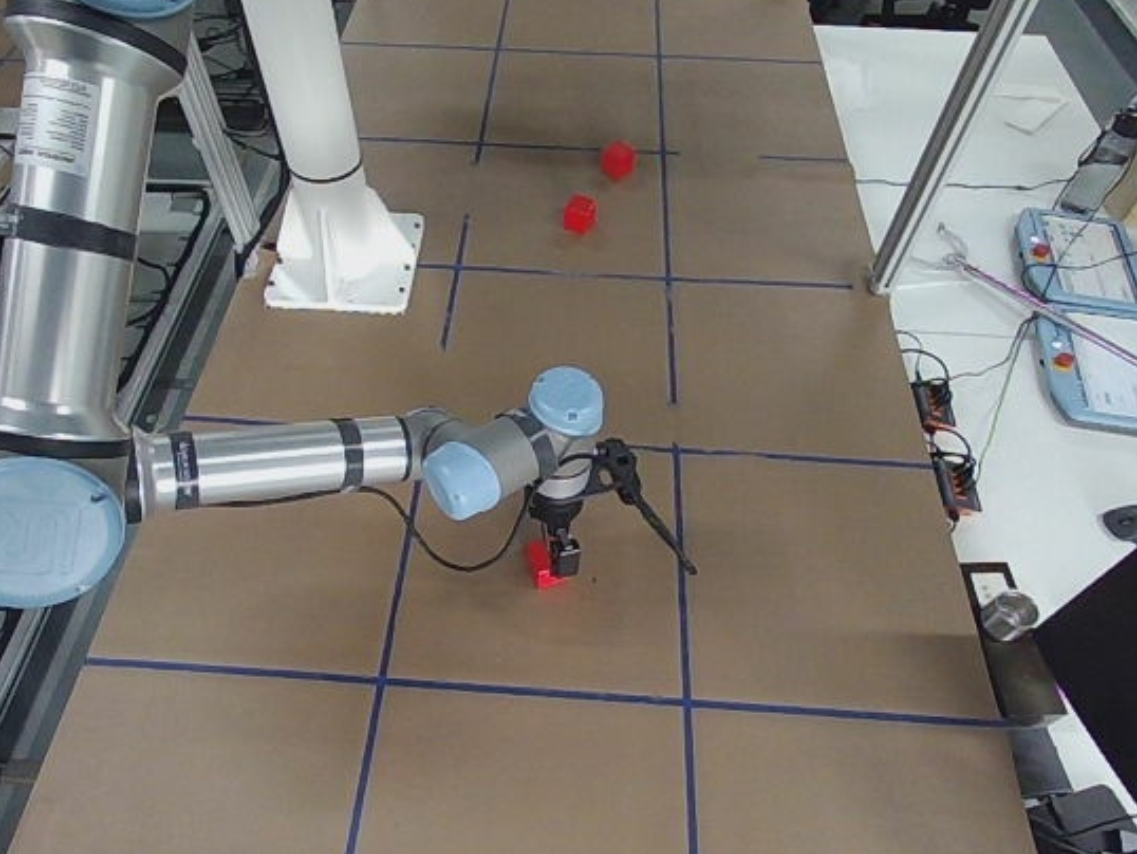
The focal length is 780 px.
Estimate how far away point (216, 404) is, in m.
1.29
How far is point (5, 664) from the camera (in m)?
1.78
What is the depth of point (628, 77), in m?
1.88
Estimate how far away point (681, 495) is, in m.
1.19
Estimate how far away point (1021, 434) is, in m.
1.39
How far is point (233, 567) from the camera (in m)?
1.12
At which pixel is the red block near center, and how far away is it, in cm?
(580, 212), 151.8 cm
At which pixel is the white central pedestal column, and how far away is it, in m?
(339, 248), 1.376 m
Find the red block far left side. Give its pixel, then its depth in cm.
(618, 157), 162.1 cm
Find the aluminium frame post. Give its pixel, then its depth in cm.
(1017, 5), 101.9 cm
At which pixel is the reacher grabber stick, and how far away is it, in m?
(958, 258), 1.641 m
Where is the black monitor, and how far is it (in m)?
(1129, 656), 0.859 m
